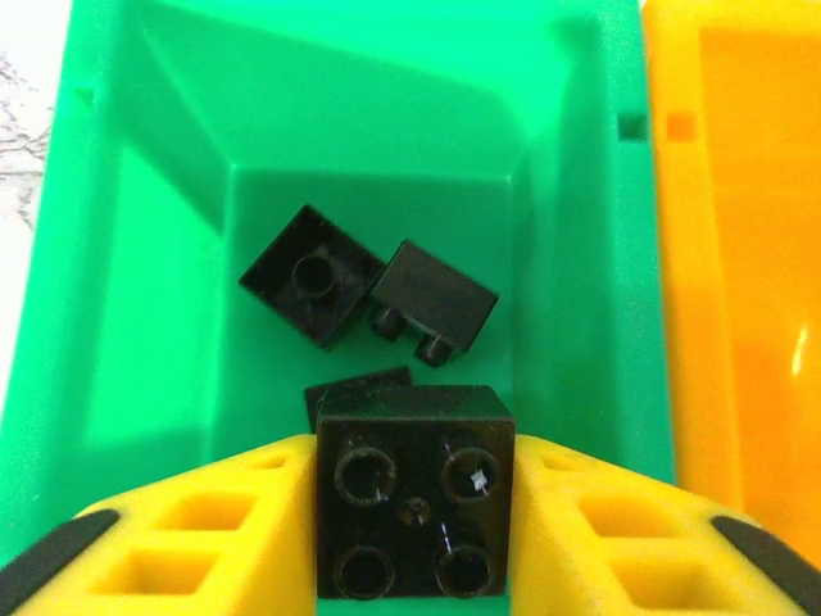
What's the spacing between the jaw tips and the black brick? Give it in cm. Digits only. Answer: 1.6
